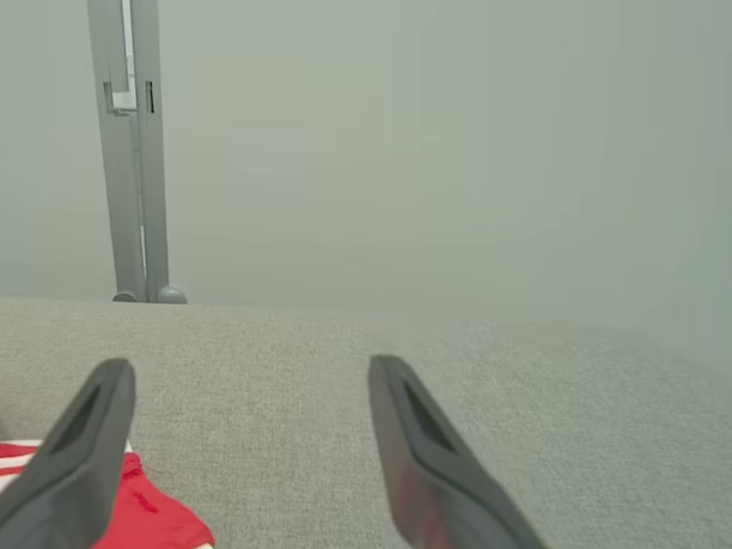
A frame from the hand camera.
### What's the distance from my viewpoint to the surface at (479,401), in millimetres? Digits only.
373

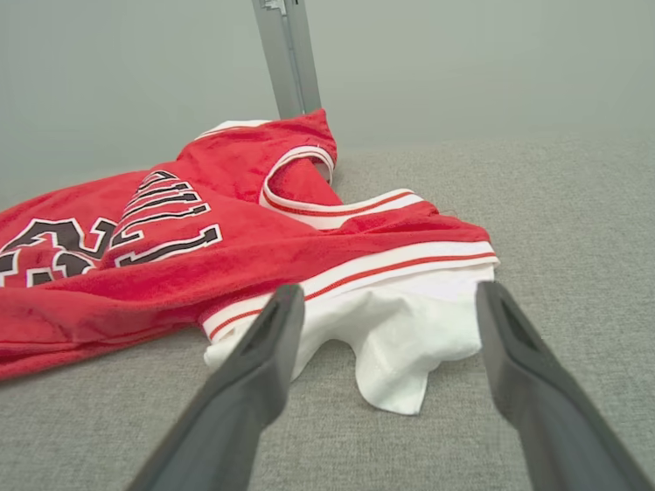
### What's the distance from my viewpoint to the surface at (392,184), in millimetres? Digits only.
346

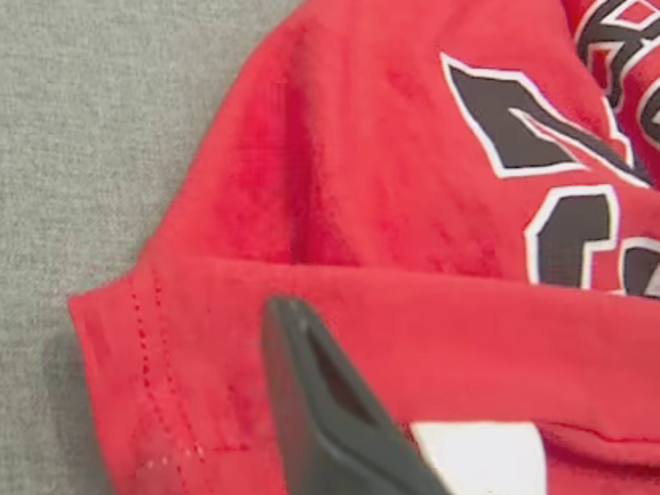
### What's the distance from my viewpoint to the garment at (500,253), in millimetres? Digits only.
203

